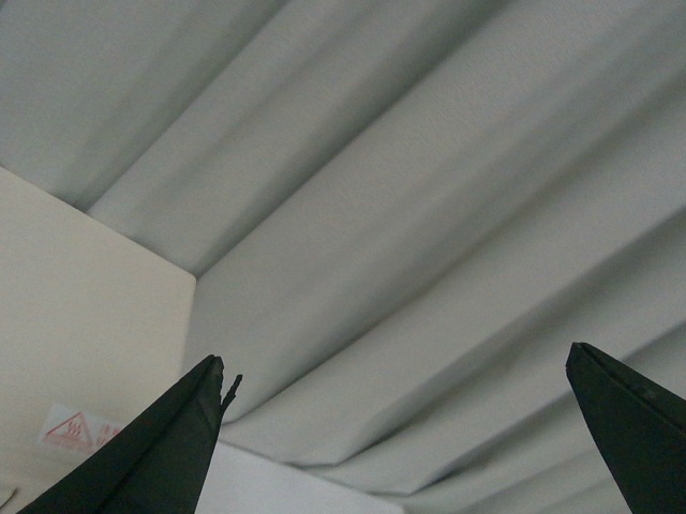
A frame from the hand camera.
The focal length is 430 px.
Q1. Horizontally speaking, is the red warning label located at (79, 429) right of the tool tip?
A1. Nope.

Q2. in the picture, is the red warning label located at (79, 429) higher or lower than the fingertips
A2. Lower.

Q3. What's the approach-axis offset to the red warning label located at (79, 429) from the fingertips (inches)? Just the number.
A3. 2.6

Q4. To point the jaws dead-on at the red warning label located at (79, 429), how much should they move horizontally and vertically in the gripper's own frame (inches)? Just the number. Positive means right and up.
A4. (-5.6, -4.4)

